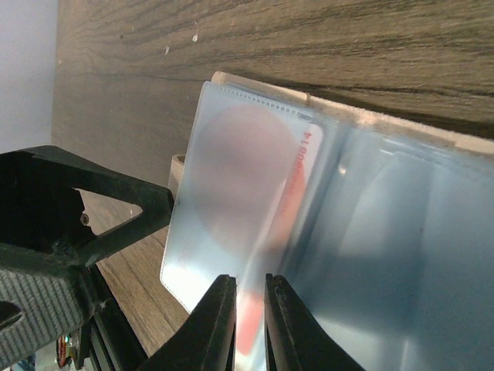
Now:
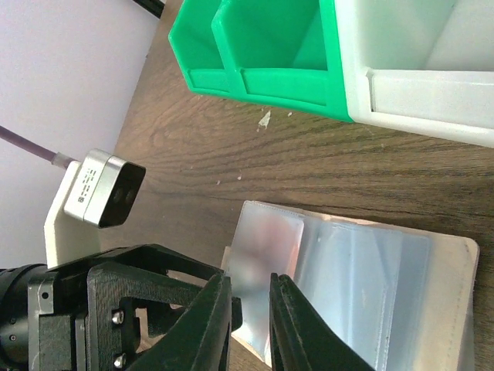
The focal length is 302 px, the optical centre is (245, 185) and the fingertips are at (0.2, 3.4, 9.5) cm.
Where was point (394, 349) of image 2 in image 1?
out of view
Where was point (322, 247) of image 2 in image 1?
[350, 193]
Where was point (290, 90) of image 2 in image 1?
out of view
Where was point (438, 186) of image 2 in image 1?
out of view
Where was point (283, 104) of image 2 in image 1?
out of view
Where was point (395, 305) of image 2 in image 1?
out of view
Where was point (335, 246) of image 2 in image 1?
[384, 201]
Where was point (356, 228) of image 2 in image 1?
[453, 160]
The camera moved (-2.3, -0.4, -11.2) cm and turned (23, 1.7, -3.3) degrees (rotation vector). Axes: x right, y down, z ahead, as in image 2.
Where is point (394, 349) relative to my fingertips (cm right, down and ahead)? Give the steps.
In image 1: out of view, so can't triangulate
Estimated depth ≈ 13.8 cm
Right of the camera = (x - centre x) * depth / focal length = (394 - 245) * 13.8 / 302 = 6.8 cm
Down from the camera = (y - centre y) * depth / focal length = (349 - 185) * 13.8 / 302 = 7.5 cm
Offset = (right, down, depth) - fingertips = (6.8, 7.5, 13.8) - (0.2, 3.4, 9.5) = (6.6, 4.1, 4.3) cm
Is that point where the fingertips would close? no
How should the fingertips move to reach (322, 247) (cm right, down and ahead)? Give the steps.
In image 1: (350, 193)
Lens distortion: small
Corrected for the turn = (350, 193) rotated by (-23, -1.7, 3.3) degrees = (346, 329)
Shift in y = 329 - 247 = 82 px
Pixels from centre = 329 - 185 = 144 px
Depth = (focal length * move down - pixels from centre * move ahead) / shift = (302 * (-0.4) - 144 * (-11.2)) / 82 = (-120.8 - (-1612.8)) / 82 = 1492 / 82 = 18.2 cm
Right of the camera = (x - centre x) * depth / focal length = (322 - 245) * 18.2 / 302 = 4.6 cm
Down from the camera = (y - centre y) * depth / focal length = (247 - 185) * 18.2 / 302 = 3.7 cm
Offset = (right, down, depth) - fingertips = (4.6, 3.7, 18.2) - (0.2, 3.4, 9.5) = (4.4, 0.3, 8.7) cm
Is that point where the fingertips would close? no
